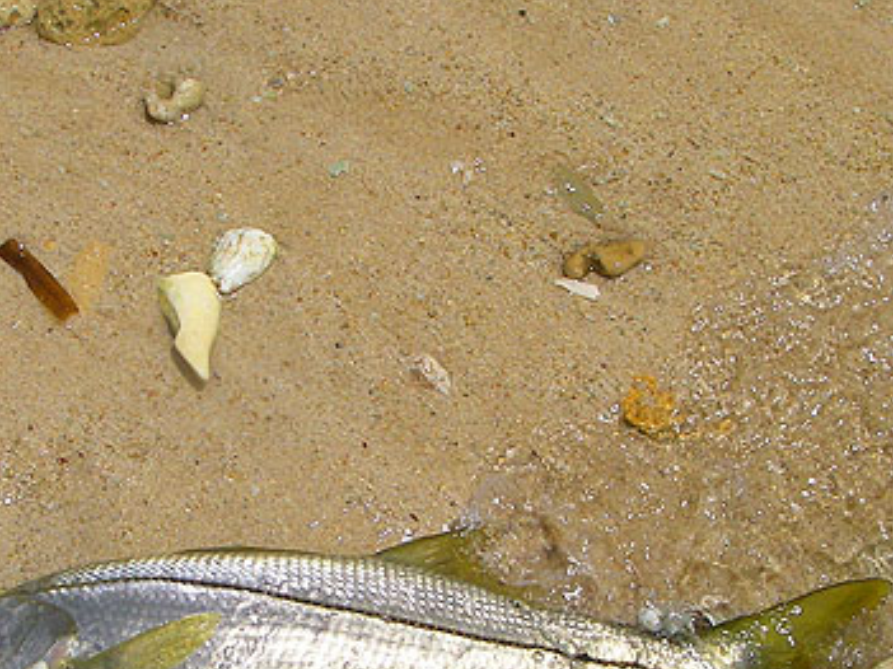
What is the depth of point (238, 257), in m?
1.427
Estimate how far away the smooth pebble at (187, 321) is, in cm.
149.2
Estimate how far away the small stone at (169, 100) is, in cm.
157.1
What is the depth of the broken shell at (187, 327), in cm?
149.2
